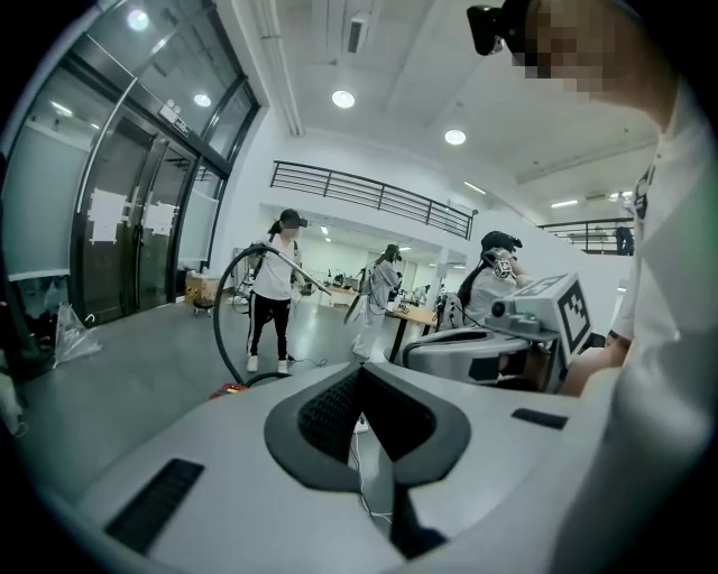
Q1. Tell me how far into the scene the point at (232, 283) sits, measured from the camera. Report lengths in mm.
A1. 3638 millimeters

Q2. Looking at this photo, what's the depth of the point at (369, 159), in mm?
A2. 4538 millimeters

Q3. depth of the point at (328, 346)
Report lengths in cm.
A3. 243.5 centimeters

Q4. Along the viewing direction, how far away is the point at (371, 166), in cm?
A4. 457.3 centimeters

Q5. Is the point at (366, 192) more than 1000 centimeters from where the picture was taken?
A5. nope

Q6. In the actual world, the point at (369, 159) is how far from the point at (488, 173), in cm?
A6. 431.5 centimeters

